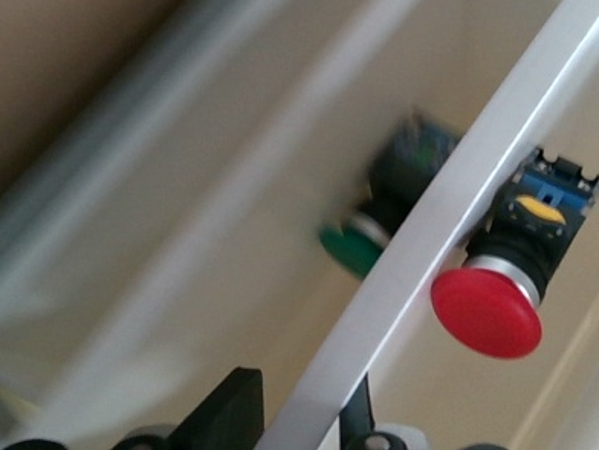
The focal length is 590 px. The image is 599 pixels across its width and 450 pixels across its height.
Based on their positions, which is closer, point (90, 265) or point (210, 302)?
point (210, 302)

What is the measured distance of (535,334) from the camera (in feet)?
0.571

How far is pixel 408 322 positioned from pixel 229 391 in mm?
51

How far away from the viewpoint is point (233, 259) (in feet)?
0.703

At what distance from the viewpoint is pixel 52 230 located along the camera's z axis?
0.235 metres

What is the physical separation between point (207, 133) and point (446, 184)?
0.114 metres

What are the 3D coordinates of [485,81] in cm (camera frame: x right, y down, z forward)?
(8.7, -6.7, 26.9)

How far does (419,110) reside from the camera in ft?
0.874

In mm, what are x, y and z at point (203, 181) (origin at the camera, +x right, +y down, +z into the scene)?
(-39, -18, 243)

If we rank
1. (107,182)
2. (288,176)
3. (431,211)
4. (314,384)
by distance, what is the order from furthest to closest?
(107,182), (288,176), (431,211), (314,384)

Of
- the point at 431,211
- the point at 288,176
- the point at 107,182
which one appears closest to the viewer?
the point at 431,211

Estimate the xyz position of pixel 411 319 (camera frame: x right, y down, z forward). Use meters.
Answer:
(0.031, 0.026, 0.166)

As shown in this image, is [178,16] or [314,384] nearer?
[314,384]

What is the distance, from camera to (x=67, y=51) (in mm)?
217

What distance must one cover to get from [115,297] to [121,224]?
0.030m

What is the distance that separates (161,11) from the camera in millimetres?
237

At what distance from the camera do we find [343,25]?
0.793 ft

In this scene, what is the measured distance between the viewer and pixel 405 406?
1.036 ft

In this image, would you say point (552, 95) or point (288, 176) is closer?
point (552, 95)

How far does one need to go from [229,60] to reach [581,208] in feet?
0.480

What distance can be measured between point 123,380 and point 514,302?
12.3cm

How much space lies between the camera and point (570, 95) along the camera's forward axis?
0.671ft

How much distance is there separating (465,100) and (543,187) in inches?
4.55
